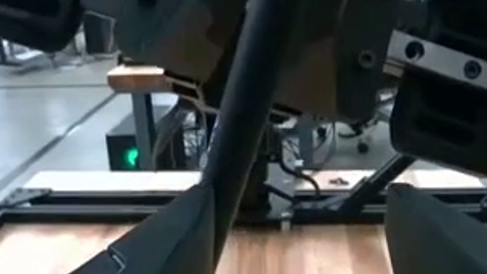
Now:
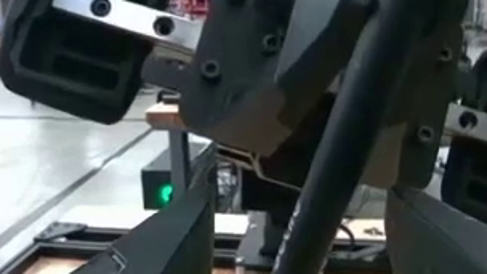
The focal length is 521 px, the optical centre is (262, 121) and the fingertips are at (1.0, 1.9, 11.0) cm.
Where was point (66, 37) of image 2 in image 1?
out of view
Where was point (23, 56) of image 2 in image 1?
out of view
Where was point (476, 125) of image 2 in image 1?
[423, 56]
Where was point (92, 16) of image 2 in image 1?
out of view
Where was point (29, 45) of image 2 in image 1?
out of view
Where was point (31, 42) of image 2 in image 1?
out of view
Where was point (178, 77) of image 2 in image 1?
[117, 3]
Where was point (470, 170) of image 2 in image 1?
[417, 104]
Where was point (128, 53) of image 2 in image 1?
out of view
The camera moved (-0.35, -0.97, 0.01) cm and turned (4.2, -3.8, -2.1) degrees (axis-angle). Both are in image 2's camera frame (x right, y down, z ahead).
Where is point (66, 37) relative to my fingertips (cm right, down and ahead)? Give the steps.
Same point in image 1: out of view, so can't triangulate
Depth ≈ 16.2 cm
Right of the camera = (x - centre x) · depth / focal length = (66 - 262) · 16.2 / 521 = -6.1 cm
Down from the camera = (y - centre y) · depth / focal length = (37 - 121) · 16.2 / 521 = -2.6 cm
From the fingertips = (right, down, depth) - fingertips = (-6.1, -2.6, 16.2) - (1.0, 1.9, 11.0) = (-7.1, -4.5, 5.2) cm
Would the fingertips close on that exact spot? no
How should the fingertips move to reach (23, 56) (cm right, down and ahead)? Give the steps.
Same point in image 1: out of view, so can't triangulate
Depth ≈ 15.3 cm
Right of the camera = (x - centre x) · depth / focal length = (23 - 262) · 15.3 / 521 = -7.0 cm
Down from the camera = (y - centre y) · depth / focal length = (56 - 121) · 15.3 / 521 = -1.9 cm
From the fingertips = (right, down, depth) - fingertips = (-7.0, -1.9, 15.3) - (1.0, 1.9, 11.0) = (-8.0, -3.8, 4.3) cm
Would the fingertips close on that exact spot? no
